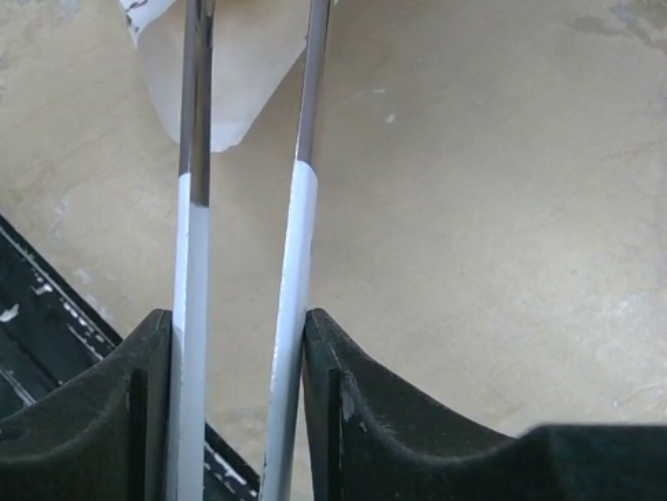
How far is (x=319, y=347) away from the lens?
0.116 metres

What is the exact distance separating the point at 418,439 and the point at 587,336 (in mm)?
344

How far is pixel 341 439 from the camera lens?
3.31 inches

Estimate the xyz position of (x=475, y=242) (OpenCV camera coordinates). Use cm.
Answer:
(8.8, -0.5, 39.6)

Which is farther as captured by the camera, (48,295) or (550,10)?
(550,10)

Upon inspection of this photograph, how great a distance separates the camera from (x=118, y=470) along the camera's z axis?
0.239 ft

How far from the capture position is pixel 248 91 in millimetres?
308

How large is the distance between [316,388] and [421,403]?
2.7 centimetres

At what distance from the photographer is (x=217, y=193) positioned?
39.9cm

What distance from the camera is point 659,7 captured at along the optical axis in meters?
0.438

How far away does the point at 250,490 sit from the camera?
1.164ft

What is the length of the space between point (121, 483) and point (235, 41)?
10.67 inches

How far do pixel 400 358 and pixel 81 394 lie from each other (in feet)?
1.004

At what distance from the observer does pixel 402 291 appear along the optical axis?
15.26 inches

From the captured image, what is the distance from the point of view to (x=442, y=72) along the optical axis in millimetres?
424

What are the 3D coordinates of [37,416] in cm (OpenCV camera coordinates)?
(-4.1, 2.3, 7.7)

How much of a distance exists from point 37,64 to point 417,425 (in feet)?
1.445

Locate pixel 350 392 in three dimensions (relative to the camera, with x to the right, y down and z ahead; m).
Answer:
(0.002, 0.022, 0.092)

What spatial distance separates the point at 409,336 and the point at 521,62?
0.203 metres

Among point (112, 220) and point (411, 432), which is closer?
point (411, 432)

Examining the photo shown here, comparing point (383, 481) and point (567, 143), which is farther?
point (567, 143)

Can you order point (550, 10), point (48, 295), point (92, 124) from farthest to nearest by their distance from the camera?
1. point (550, 10)
2. point (92, 124)
3. point (48, 295)

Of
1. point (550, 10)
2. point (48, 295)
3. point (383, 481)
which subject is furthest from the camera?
point (550, 10)
